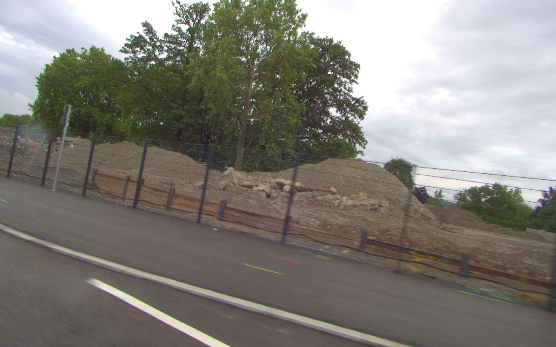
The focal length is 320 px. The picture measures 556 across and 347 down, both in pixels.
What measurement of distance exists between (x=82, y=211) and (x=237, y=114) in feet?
90.5

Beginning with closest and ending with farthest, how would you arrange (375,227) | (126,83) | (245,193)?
(375,227) → (245,193) → (126,83)

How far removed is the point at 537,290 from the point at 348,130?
116ft

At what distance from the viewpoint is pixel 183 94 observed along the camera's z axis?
43250 millimetres

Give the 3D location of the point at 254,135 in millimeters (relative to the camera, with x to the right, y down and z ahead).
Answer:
(-2517, -3975, 35069)

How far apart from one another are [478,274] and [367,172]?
18.7 meters

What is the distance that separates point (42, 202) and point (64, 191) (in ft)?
9.78

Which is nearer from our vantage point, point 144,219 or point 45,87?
point 144,219

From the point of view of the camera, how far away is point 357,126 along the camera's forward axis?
4527cm

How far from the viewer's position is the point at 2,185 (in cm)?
1035

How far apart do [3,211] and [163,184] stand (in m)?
17.9

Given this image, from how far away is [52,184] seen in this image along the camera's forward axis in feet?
43.5

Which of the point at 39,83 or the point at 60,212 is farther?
the point at 39,83

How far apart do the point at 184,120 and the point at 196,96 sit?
234 inches

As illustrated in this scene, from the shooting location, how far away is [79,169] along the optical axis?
863 inches

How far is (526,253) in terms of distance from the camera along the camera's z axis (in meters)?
16.2

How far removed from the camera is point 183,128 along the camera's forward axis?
45.3 meters

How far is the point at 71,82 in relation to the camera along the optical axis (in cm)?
6786

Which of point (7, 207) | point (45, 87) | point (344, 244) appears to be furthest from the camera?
point (45, 87)

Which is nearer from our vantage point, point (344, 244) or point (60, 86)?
point (344, 244)

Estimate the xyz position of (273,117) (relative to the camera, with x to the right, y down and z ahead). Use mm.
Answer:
(-555, -6079, 36437)

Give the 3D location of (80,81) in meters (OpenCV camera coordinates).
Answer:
(-42.25, -19.01, 67.44)

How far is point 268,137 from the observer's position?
111 feet
